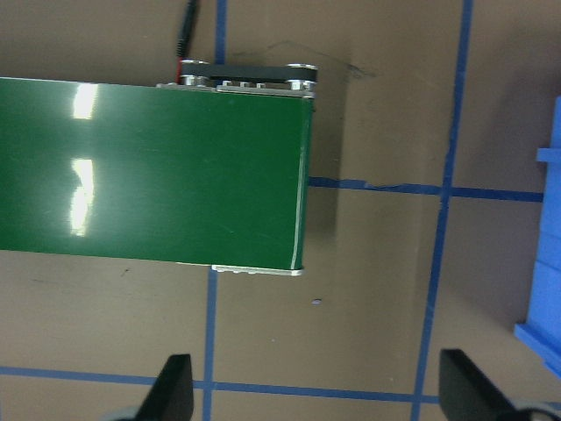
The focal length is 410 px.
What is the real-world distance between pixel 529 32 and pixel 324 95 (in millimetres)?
209

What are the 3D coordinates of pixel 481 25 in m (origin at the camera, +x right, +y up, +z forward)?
(0.191, 0.178, 0.395)

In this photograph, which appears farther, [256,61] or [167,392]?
[256,61]

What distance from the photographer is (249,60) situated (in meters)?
0.401

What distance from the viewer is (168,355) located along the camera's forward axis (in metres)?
0.453

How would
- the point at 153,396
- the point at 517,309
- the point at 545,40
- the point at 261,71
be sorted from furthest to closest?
1. the point at 517,309
2. the point at 545,40
3. the point at 261,71
4. the point at 153,396

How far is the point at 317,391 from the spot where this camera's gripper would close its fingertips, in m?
0.335

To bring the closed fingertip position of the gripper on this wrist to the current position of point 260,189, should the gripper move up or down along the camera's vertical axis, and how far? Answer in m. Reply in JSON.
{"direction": "up", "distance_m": 0.077}

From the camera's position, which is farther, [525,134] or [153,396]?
[525,134]

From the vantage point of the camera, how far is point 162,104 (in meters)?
0.342

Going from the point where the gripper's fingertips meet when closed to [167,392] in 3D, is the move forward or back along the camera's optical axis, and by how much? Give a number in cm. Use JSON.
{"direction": "back", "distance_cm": 4.3}

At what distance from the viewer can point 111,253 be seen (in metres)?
0.363

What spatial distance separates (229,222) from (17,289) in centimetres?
27.0

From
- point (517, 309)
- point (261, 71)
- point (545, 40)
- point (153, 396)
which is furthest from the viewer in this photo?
point (517, 309)

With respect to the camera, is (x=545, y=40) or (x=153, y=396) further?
(x=545, y=40)

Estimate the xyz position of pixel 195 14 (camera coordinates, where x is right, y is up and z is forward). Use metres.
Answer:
(-0.087, 0.188, 0.394)

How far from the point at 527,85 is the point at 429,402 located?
1.172 feet

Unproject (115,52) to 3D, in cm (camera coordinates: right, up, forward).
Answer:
(-16.9, 15.4, 40.0)

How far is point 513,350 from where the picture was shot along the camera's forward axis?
450 millimetres

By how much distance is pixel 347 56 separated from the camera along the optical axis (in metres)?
0.400

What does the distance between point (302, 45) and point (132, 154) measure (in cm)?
19.4

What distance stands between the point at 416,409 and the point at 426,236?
203mm

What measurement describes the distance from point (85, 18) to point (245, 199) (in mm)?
244

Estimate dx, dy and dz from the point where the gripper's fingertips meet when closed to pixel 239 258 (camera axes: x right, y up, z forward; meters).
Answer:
(-0.052, 0.015, 0.205)

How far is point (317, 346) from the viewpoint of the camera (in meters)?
0.450

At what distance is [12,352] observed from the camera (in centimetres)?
45.4

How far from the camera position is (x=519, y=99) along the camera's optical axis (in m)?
0.406
